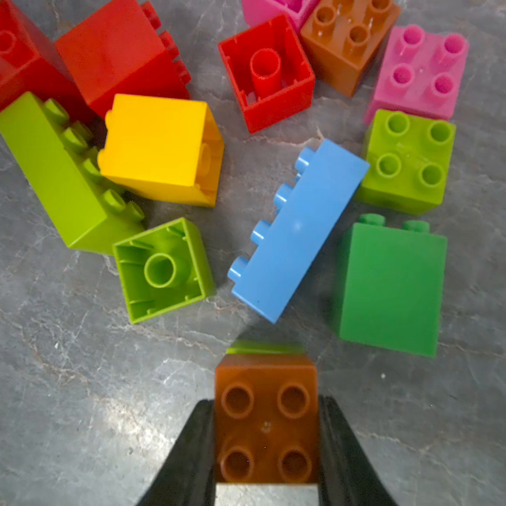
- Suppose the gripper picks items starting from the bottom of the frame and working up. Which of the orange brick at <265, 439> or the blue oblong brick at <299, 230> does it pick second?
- the blue oblong brick
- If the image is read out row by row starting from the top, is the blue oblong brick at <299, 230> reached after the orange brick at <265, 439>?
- no
